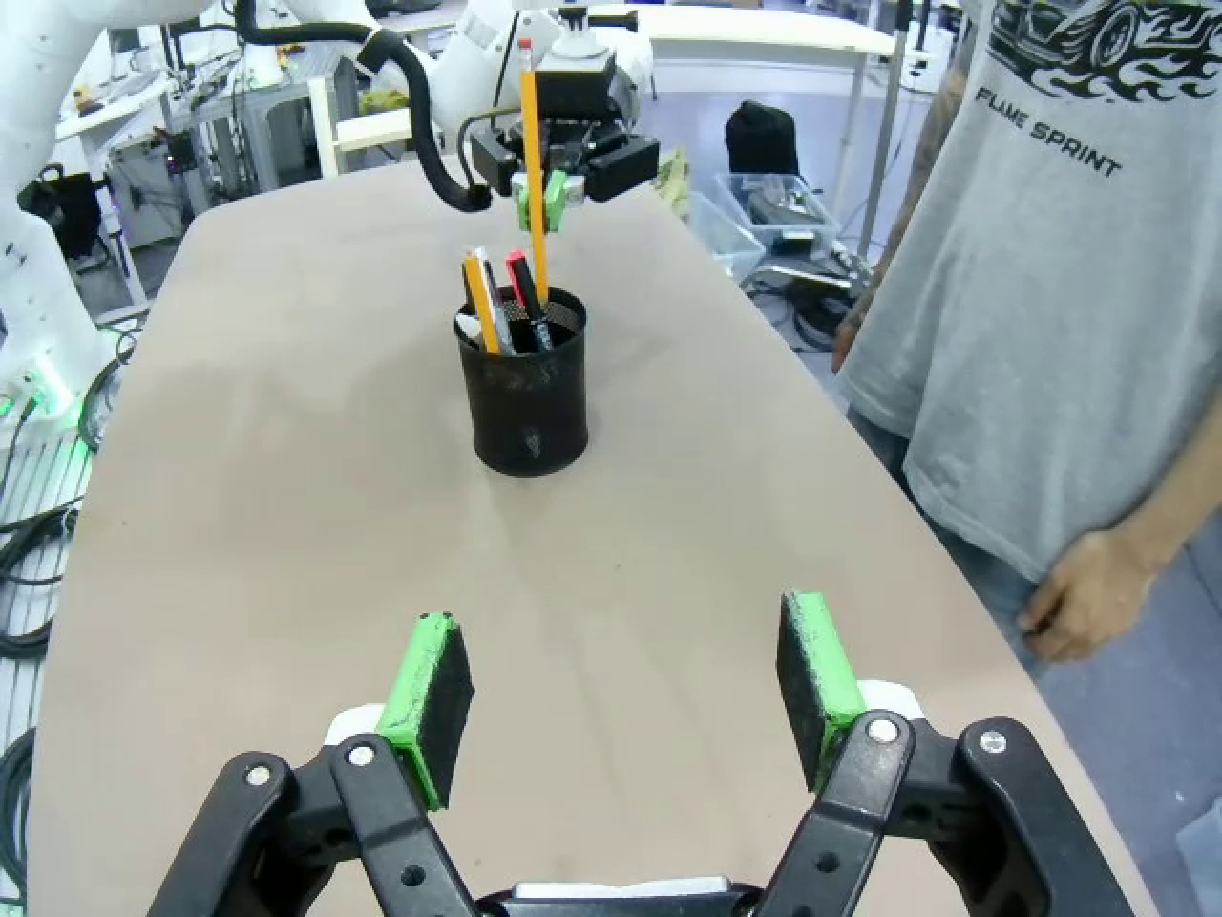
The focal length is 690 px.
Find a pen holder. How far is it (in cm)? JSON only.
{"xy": [527, 396], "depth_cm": 40.5}
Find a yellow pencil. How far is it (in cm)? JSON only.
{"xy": [537, 211], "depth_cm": 37.9}
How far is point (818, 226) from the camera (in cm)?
234.6
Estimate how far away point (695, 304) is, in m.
0.599
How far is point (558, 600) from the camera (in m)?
0.384
